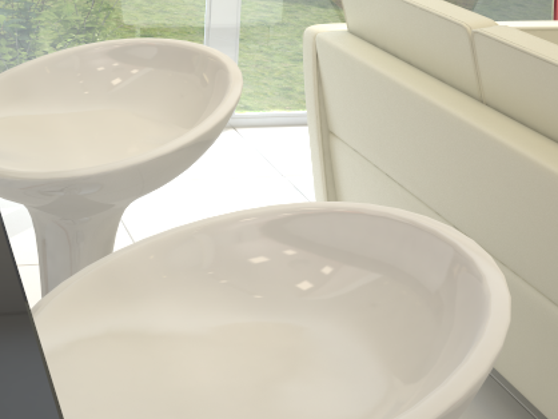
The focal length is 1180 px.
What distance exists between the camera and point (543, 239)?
7.87 ft

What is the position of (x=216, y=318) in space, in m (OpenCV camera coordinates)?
(-0.06, 0.11, 1.21)

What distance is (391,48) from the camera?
313 cm

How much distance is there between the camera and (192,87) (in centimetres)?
181

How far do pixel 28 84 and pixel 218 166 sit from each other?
268 cm

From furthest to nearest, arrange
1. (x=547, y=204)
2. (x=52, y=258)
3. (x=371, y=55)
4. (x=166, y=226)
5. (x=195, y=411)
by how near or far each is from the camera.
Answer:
(x=166, y=226) → (x=371, y=55) → (x=547, y=204) → (x=52, y=258) → (x=195, y=411)

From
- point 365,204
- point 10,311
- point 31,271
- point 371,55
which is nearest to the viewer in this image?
point 10,311

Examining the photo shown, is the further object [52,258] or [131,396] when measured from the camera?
[52,258]

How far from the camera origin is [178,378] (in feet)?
3.59

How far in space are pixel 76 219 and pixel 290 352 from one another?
24.6 inches

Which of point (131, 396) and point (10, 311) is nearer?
point (10, 311)

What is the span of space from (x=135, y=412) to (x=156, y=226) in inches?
114

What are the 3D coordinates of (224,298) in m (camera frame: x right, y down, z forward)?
(-0.06, 0.09, 1.23)

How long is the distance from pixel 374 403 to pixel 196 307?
240 millimetres

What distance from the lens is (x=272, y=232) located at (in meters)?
1.25

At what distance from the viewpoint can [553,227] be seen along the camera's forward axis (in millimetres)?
2348

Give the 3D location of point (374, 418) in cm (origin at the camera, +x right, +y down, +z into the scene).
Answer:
(8, 17, 104)

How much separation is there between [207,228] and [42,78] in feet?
2.38

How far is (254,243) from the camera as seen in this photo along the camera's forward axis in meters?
1.25

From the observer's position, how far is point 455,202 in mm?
2753

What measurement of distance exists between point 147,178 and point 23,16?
3217 mm

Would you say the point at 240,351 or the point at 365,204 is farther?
the point at 365,204

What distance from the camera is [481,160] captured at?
2565mm
